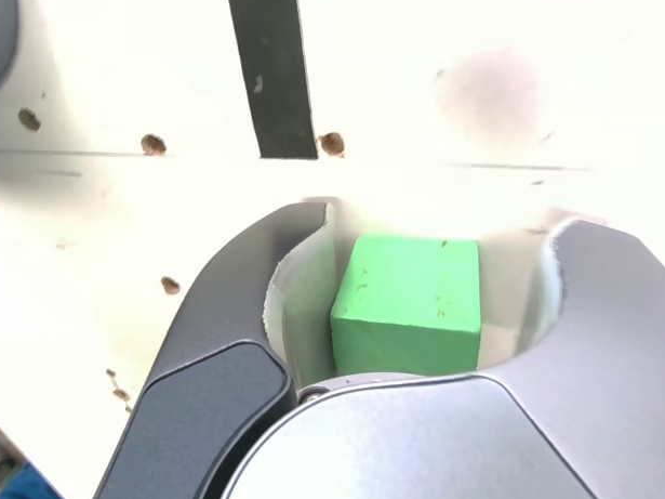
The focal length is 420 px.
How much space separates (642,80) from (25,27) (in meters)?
0.178

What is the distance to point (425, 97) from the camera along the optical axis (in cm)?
11.5

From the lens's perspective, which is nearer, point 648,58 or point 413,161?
point 648,58

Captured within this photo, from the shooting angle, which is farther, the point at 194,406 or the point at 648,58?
the point at 648,58

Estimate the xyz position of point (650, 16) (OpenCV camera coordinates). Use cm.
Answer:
(7.1, -5.2, 9.4)

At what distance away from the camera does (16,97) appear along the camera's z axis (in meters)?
0.149

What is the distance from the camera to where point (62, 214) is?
0.585 feet

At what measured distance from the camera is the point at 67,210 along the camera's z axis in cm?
17.6

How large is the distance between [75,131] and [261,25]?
3.34 inches

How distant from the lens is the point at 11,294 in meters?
0.225

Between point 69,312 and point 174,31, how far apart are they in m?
0.166

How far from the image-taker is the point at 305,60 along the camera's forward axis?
11.7 centimetres

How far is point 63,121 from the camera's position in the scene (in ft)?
0.492

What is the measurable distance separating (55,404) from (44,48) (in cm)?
25.4

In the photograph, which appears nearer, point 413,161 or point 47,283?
point 413,161

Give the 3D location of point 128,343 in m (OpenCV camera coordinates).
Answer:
(-0.109, 0.050, 0.224)

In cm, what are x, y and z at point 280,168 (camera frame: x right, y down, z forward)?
(-1.7, -2.7, 13.9)

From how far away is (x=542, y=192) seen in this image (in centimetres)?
12.2

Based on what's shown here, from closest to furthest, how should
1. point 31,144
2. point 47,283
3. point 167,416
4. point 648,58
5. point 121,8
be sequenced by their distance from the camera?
point 167,416 < point 648,58 < point 121,8 < point 31,144 < point 47,283

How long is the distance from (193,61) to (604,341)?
12.5 cm

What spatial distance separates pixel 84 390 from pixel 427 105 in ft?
0.895

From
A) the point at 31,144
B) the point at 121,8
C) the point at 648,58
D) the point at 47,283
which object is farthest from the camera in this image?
the point at 47,283

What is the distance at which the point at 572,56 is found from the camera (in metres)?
0.101
